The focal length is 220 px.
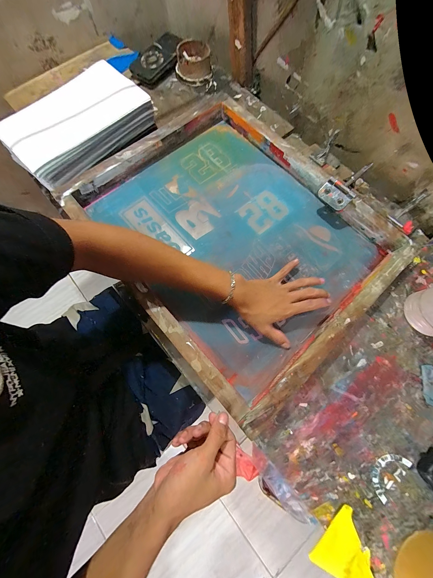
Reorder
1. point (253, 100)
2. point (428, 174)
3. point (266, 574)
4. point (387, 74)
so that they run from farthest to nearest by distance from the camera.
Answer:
point (266, 574)
point (253, 100)
point (428, 174)
point (387, 74)

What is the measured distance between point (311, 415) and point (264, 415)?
3.95 inches

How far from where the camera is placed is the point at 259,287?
14.34 inches

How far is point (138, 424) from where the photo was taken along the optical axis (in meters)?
0.393

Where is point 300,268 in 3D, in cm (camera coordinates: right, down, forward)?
(16.5, -4.1, 43.2)

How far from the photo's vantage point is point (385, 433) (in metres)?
0.352

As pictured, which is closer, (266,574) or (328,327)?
(328,327)

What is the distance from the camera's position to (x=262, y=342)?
1.268 feet

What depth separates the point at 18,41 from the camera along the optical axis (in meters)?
0.610

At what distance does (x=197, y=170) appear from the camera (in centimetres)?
49.8

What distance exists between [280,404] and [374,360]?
0.659 feet

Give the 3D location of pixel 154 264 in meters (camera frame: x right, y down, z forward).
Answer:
(-0.086, -0.034, 0.302)

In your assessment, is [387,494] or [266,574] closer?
[387,494]

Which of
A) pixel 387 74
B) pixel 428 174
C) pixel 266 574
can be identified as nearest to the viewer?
pixel 387 74

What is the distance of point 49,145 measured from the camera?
1.568 feet

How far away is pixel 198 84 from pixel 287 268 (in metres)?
0.568

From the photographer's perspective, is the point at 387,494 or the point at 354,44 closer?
the point at 387,494

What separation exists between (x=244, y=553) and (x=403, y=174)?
1337 mm

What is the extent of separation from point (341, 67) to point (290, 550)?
4.876 ft

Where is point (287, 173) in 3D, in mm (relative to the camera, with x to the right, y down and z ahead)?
(164, -263, 502)

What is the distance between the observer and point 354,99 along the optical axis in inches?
18.04

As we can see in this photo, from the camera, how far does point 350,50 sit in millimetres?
413

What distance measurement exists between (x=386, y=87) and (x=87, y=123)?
588mm
